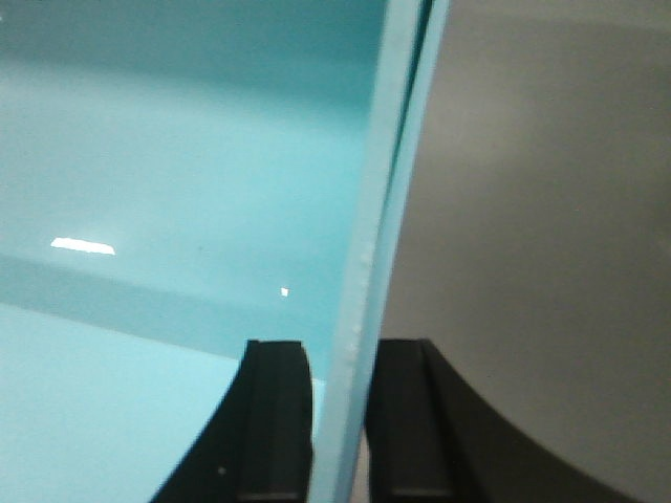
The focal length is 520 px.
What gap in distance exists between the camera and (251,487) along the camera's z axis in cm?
7.1

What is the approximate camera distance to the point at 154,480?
213 millimetres

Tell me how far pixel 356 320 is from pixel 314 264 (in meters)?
0.148

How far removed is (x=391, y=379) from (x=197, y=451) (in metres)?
0.036

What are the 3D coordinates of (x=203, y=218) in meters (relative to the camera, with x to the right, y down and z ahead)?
(-0.056, -0.006, 0.220)

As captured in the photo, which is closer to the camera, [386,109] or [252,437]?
[252,437]

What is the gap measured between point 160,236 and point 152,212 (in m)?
0.011

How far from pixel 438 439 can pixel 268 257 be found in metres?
0.160

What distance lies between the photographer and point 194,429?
22.0cm

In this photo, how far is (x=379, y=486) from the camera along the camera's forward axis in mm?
78

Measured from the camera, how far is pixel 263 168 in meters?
0.221

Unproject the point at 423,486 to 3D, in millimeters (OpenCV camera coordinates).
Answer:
(12, 36, 73)

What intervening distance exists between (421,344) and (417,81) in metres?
0.055

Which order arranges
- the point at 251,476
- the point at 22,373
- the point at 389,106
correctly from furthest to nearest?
the point at 22,373 → the point at 389,106 → the point at 251,476

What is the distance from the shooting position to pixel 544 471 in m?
0.069

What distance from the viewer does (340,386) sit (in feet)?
0.307

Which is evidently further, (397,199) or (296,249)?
(296,249)

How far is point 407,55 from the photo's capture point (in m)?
0.099

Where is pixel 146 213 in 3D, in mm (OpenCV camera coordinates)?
(-79, -9, 217)

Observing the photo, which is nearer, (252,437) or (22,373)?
(252,437)

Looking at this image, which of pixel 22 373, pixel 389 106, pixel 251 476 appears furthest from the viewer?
pixel 22 373

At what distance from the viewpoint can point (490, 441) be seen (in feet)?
0.249

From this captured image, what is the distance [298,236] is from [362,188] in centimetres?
13.3
